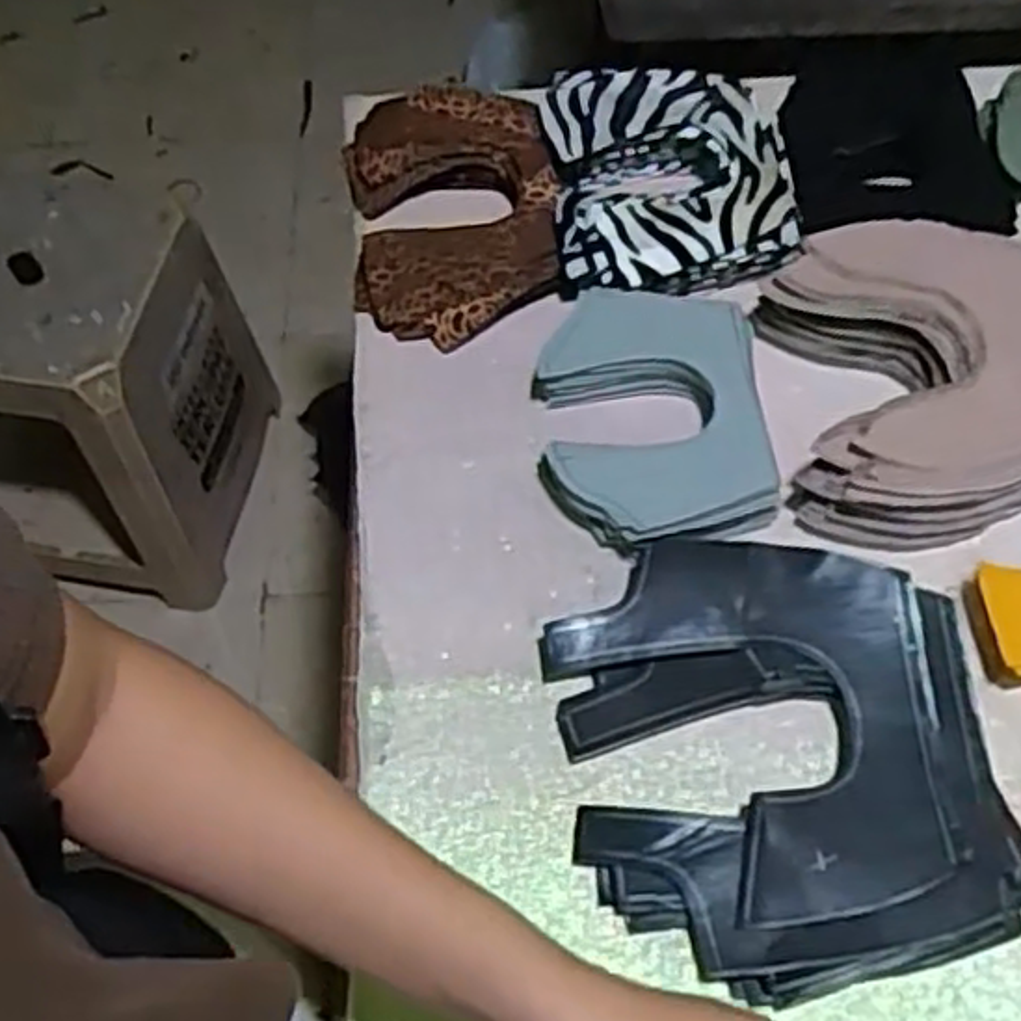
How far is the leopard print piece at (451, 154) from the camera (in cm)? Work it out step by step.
Edge pixels: (447, 86), (447, 353)
Physical size ≈ 17.0 cm
Size in pixels = 353 - 86 = 267 px
Focal length ≈ 1180 px
Depth = focal length * physical size / size in pixels = 1180 * 17.0 / 267 = 75.1 cm
